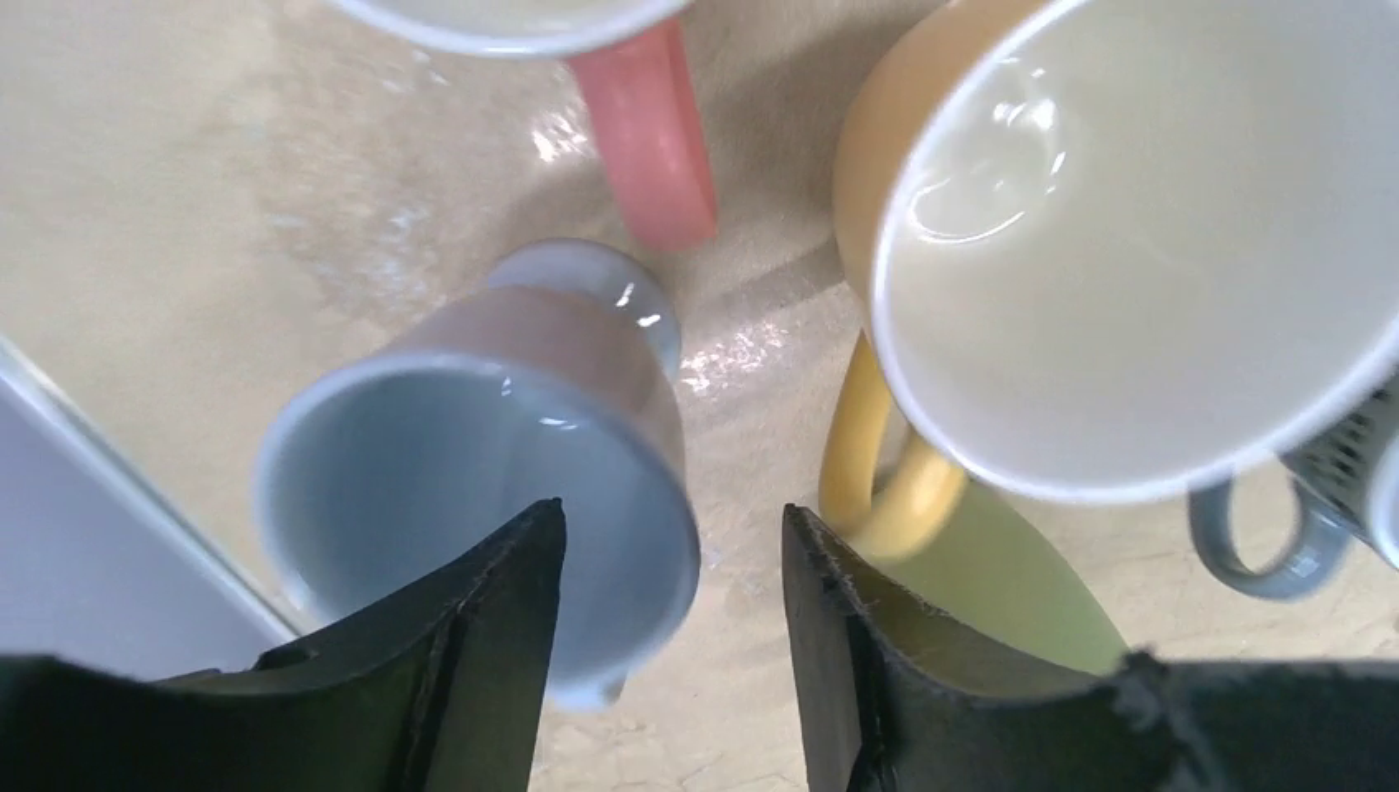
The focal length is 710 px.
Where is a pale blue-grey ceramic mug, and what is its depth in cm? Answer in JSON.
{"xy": [454, 419], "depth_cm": 18.4}
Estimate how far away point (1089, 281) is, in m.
0.162
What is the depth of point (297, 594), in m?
0.144
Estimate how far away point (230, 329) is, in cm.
22.3
